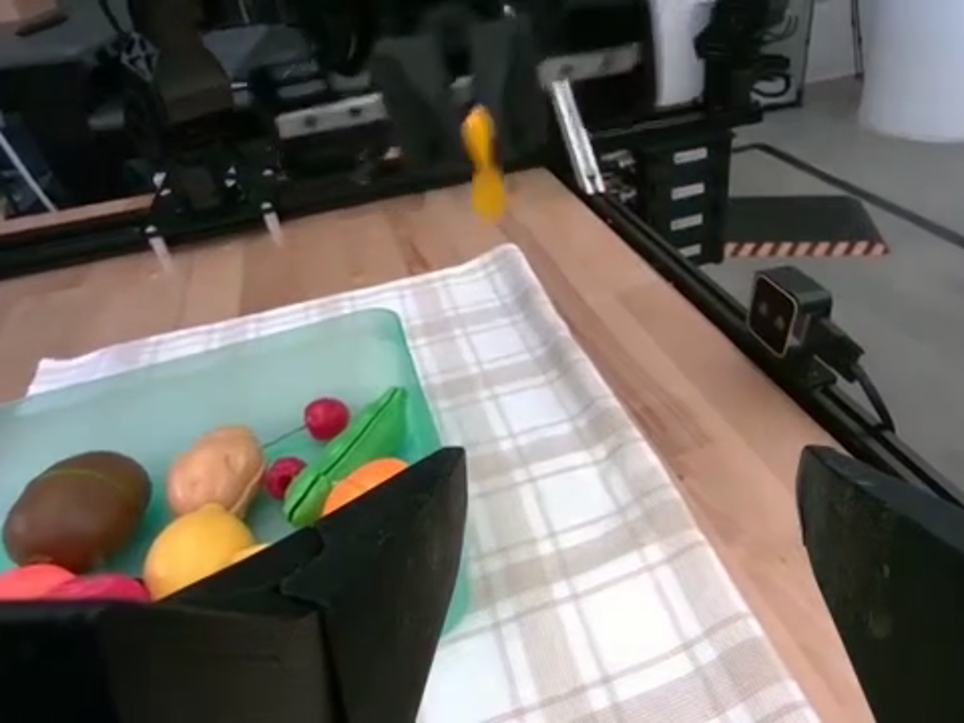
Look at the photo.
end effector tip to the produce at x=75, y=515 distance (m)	0.309
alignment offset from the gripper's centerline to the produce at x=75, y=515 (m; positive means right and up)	-0.241, -0.110
